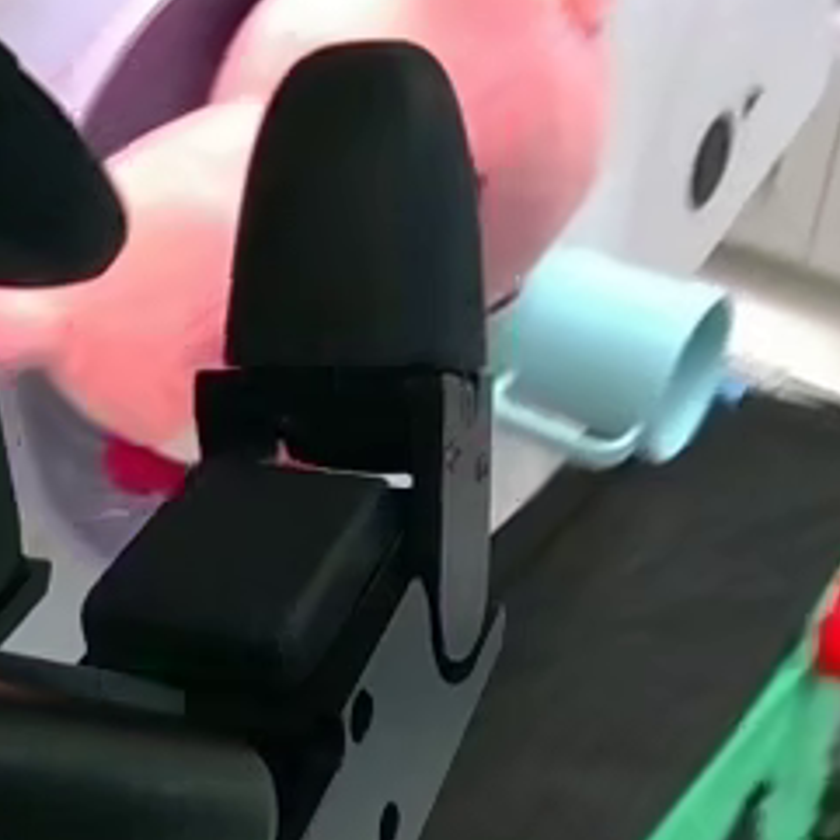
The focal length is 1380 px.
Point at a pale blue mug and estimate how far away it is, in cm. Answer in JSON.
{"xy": [611, 357], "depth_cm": 56.0}
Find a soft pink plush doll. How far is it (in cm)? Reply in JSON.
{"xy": [123, 339], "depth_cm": 31.8}
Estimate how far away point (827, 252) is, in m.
2.149
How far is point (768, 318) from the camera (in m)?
2.140
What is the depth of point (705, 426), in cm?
118.3
